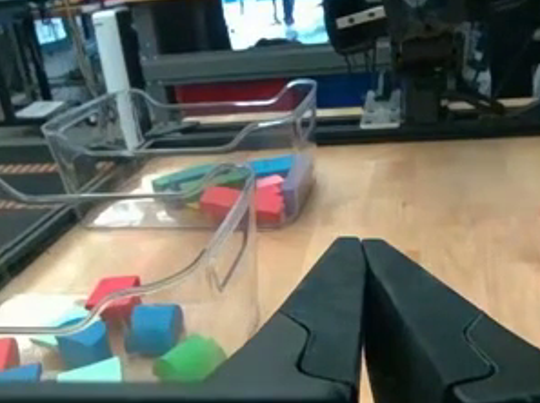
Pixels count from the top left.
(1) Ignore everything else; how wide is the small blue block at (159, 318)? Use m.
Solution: 0.027
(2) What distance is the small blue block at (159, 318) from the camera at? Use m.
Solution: 0.304
